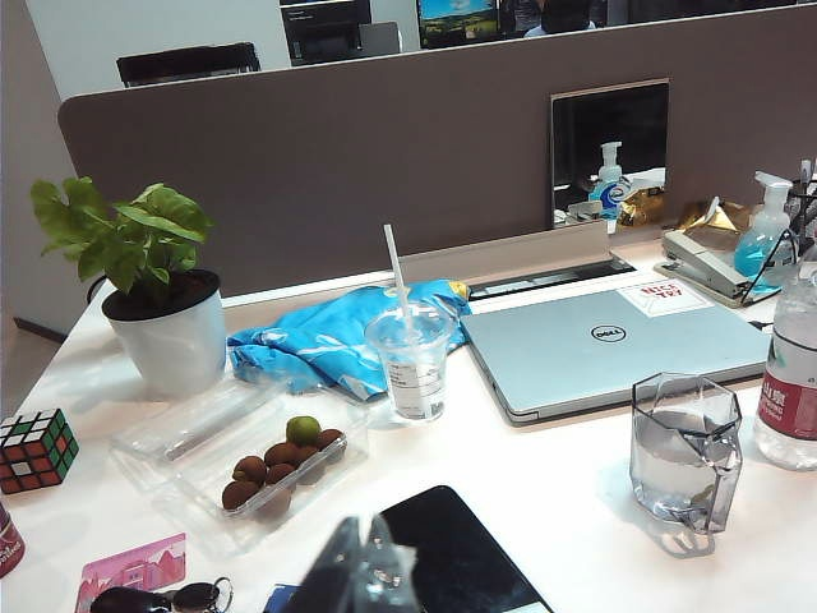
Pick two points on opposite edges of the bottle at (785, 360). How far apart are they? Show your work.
True size ~ 16.7 cm
Edges: (785, 282), (785, 466)
Size in the image = 466 - 282 = 184 px
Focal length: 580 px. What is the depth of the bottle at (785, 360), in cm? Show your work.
Depth = focal length * true size / size in the image = 580 * 16.7 / 184 = 52.6 cm
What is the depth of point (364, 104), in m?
0.852
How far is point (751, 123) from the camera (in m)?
0.977
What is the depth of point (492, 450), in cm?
58.1
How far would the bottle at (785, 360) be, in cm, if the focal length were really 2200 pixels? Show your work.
Depth = focal length * true size / size in the image = 2200 * 16.7 / 184 = 199.7 cm
